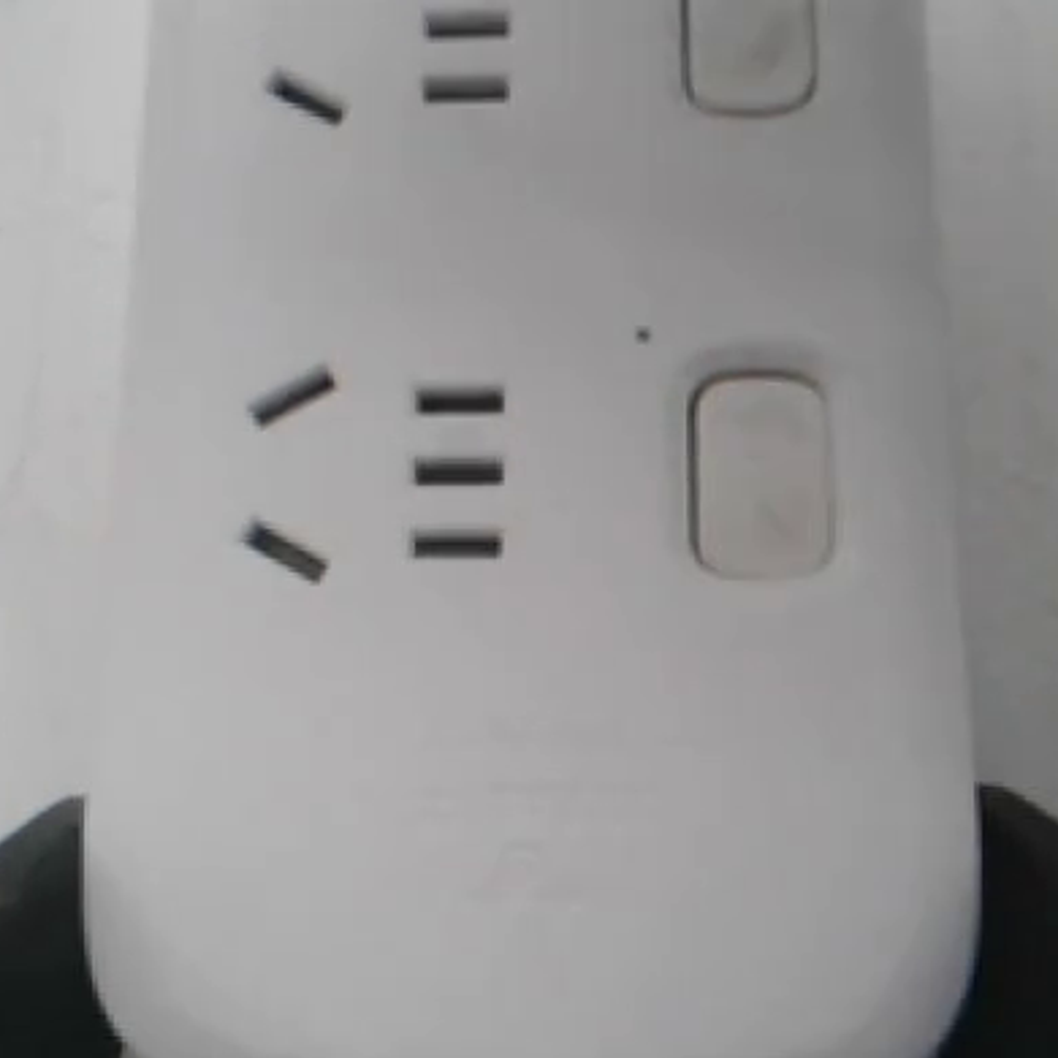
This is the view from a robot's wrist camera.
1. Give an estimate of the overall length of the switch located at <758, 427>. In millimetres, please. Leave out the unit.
17
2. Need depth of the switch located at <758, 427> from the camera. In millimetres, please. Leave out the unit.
111
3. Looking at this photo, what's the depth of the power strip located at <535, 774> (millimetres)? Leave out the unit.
105
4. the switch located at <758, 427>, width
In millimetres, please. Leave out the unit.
11
